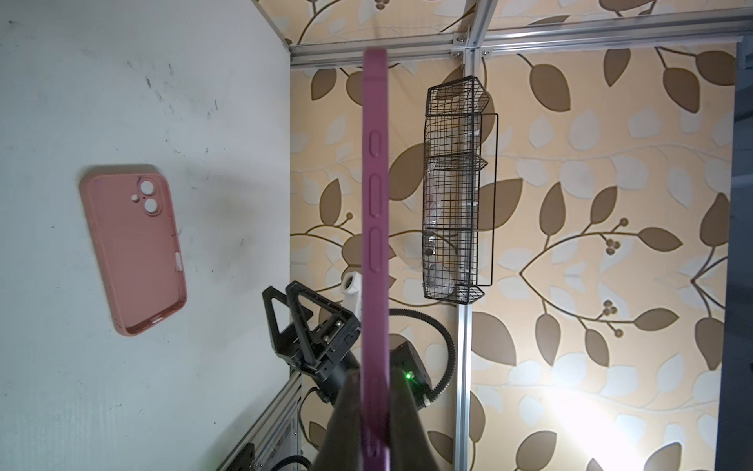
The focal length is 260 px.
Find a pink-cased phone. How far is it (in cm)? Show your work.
Pixel: (126, 200)
Edges: (120, 173), (158, 322)
Size in the image = √((158 - 120)² + (322 - 173)²) = 154 px
Real size ≈ 15.3 cm
Distance = focal length · real size / size in the image = 260 · 15.3 / 154 = 25.8 cm
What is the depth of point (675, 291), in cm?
55.3
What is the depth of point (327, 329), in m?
0.30
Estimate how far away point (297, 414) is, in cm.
65.9
